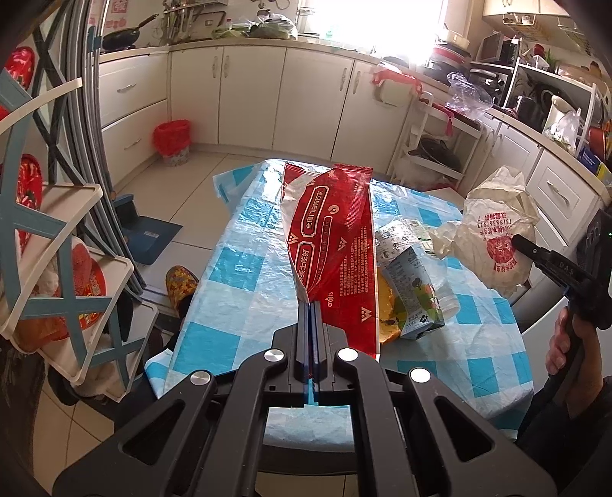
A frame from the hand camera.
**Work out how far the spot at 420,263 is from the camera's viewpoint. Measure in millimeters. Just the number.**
244

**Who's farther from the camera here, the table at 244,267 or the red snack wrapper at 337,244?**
table

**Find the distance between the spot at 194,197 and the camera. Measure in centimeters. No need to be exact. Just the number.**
105

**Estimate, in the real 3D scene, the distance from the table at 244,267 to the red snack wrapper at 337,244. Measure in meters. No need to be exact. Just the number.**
0.17

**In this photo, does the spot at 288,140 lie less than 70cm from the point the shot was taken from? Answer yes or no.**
no

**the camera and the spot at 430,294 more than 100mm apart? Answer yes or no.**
yes

